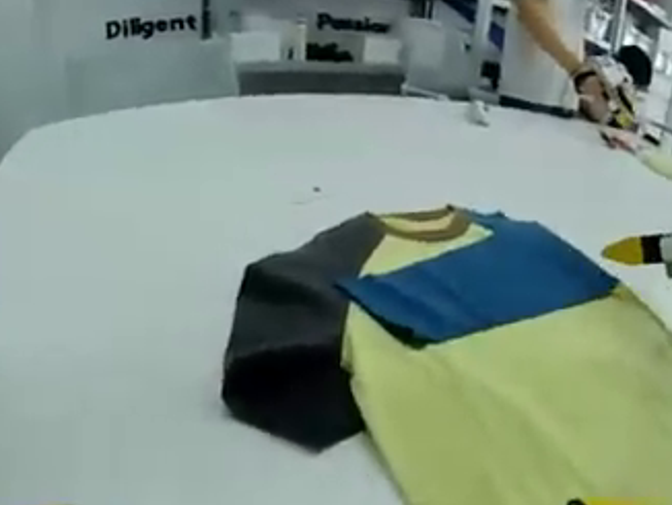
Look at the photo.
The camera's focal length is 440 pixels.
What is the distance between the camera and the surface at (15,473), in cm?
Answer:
17.7
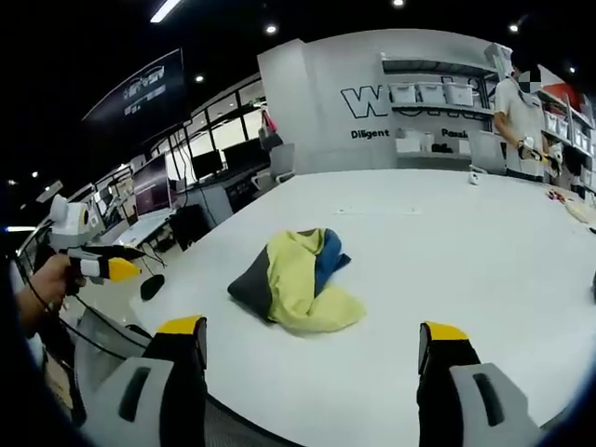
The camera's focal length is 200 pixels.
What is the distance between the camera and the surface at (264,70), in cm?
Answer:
209.7
